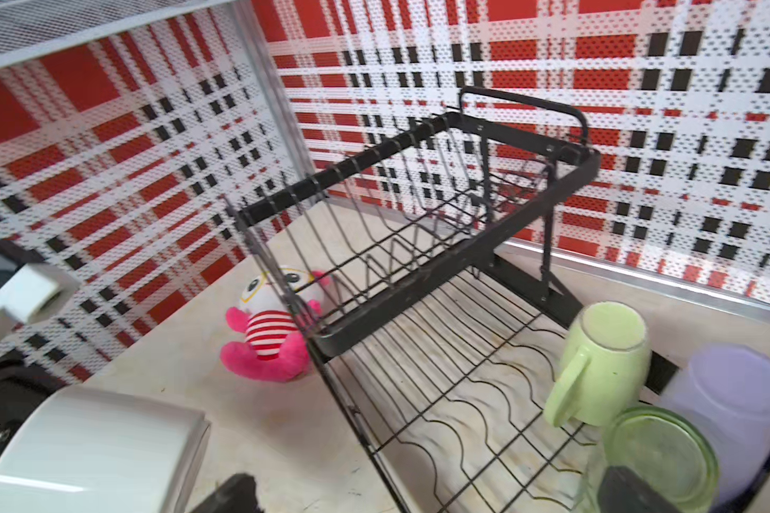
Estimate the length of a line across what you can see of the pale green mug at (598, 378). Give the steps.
Actual size ≈ 12.0 cm
Edge pixels: (585, 422), (623, 304)
Apparent size = √((623 - 585)² + (422 - 304)²) = 124 px
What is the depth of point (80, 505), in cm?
14.9
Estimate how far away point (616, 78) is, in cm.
43.6
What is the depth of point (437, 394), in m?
0.44
